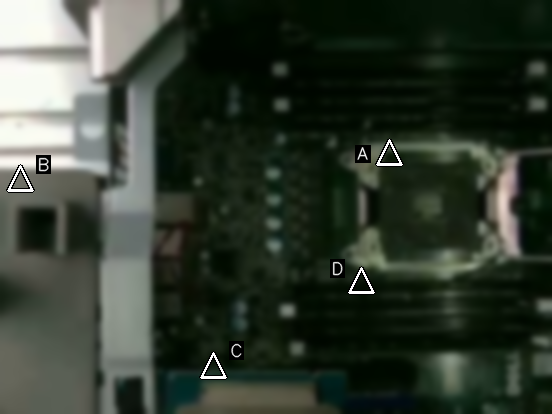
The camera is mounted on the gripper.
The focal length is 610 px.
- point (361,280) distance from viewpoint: 36.4 cm.
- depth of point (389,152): 36.5 cm.
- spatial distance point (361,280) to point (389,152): 7.7 cm.
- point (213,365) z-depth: 35.3 cm.
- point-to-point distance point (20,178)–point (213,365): 16.0 cm.
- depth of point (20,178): 35.3 cm.
